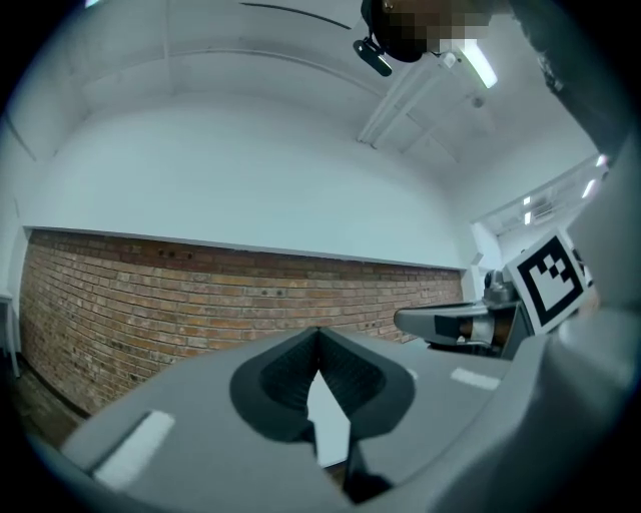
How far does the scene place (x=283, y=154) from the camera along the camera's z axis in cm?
90.2

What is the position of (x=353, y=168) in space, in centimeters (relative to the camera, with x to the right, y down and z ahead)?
(27.6, -72.0, 112.9)

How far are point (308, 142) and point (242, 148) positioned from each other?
51.5 centimetres

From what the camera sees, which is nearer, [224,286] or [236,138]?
[224,286]

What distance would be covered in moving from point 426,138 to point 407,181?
0.91 metres

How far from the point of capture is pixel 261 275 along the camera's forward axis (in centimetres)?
78.3

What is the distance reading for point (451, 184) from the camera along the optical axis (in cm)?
204.2

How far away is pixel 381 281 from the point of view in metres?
1.09

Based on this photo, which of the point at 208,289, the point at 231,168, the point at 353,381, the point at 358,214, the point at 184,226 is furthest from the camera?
the point at 358,214

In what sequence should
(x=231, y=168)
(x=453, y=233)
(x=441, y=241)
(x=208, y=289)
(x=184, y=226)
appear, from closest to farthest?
1. (x=184, y=226)
2. (x=208, y=289)
3. (x=231, y=168)
4. (x=441, y=241)
5. (x=453, y=233)

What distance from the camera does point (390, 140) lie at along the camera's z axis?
160.3 cm

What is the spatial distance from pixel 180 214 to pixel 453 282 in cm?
267.3

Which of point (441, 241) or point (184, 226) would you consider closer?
point (184, 226)

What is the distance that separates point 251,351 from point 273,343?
1.4 centimetres

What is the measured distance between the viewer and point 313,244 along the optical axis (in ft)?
2.63

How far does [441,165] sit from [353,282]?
8.708 feet

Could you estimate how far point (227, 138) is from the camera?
0.77 metres

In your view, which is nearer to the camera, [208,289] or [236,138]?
[208,289]

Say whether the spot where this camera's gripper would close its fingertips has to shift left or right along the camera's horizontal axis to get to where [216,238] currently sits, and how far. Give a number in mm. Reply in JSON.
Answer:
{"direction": "left", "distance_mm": 485}

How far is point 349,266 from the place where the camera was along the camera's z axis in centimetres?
101.0

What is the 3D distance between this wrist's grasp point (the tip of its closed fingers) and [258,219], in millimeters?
729

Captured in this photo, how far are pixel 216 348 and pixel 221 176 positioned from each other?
90.4 cm

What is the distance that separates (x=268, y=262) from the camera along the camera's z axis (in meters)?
0.82

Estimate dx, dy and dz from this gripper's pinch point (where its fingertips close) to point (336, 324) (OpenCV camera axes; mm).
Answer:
(91, 357, 750)

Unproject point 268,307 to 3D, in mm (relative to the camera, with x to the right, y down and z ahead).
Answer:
(-265, 268, 749)

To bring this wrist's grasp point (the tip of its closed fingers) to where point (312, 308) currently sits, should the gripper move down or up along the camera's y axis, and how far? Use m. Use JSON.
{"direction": "down", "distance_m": 0.245}

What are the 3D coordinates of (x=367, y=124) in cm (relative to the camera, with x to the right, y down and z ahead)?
(46.0, -127.3, 115.5)
